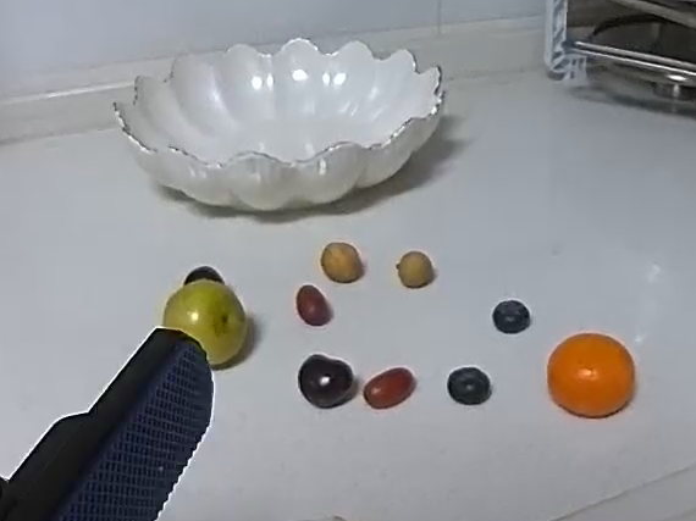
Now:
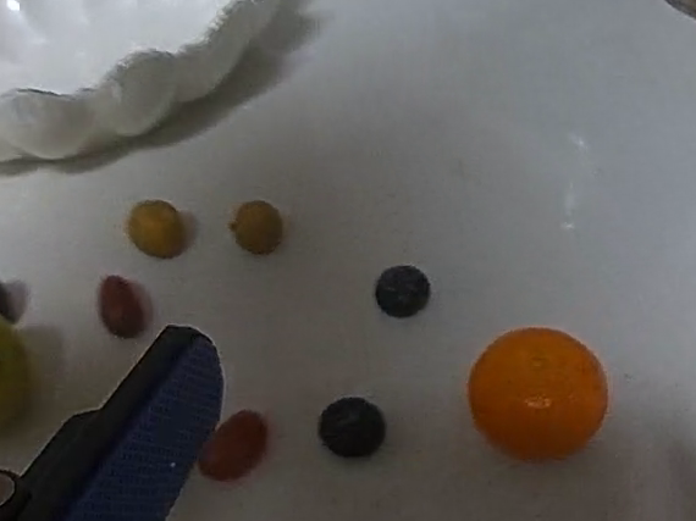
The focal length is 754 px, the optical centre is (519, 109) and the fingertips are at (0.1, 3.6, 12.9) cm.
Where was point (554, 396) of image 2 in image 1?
[599, 371]
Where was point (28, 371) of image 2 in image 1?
[246, 331]
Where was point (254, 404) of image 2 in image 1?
[406, 365]
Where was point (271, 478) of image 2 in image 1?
[411, 408]
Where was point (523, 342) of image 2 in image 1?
[582, 340]
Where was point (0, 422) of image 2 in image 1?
[224, 359]
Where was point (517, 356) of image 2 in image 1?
[577, 347]
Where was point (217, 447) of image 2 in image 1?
[377, 386]
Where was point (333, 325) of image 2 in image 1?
[463, 330]
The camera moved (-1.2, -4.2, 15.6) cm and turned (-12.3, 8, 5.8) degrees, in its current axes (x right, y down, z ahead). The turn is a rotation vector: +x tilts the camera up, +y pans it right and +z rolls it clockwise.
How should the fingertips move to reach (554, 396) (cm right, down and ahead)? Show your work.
Match in image 1: (599, 371)
Lens distortion: noticeable, but triangulation still works here
Without the rotation = (599, 371) rotated by (12.3, -8, -5.8) degrees = (509, 195)
Shift in y = 195 - 396 = -201 px
Pixels from centre = 195 - 109 = 86 px
Depth = (focal length * move down - pixels from centre * move ahead) / shift = (754 * (-4.2) - 86 * 15.6) / (-201) = (-3166.8 - 1341.6) / (-201) = -4508.4 / (-201) = 22.4 cm
Right of the camera: about 1.1 cm
Down from the camera: about 9.0 cm
From the fingertips = (right, down, depth) - fingertips = (1.1, 9.0, 22.4) - (0.1, 3.6, 12.9) = (1.0, 5.4, 9.5) cm
Would the fingertips close on that exact spot? no
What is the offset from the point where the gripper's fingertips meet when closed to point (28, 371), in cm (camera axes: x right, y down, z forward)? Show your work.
Match in image 1: (246, 331)
Lens distortion: too large to triangulate
Estimated depth: about 23.0 cm
Right of the camera: about -18.7 cm
Down from the camera: about 10.0 cm
From the fingertips = (right, down, depth) - fingertips = (-18.7, 10.0, 23.0) - (0.1, 3.6, 12.9) = (-18.8, 6.4, 10.1) cm
Would the fingertips close on that exact spot? no
